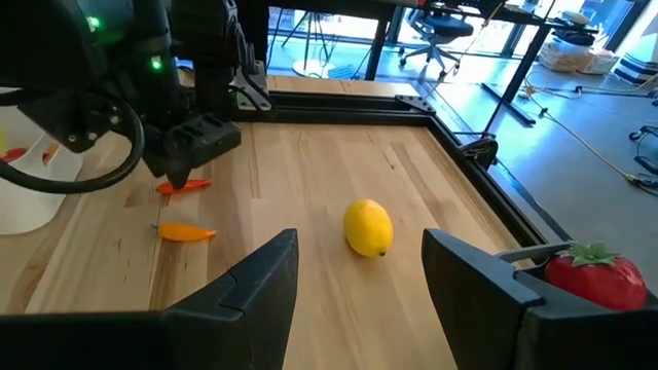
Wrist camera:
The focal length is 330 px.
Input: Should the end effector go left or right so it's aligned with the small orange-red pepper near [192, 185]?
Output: left
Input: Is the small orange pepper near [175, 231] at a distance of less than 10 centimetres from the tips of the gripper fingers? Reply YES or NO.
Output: NO
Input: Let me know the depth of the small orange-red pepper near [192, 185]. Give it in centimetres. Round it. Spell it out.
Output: thirty-eight centimetres
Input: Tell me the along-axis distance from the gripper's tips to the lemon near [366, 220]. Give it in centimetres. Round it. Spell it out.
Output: twenty-one centimetres
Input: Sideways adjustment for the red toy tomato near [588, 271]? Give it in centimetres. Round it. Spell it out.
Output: nineteen centimetres to the right
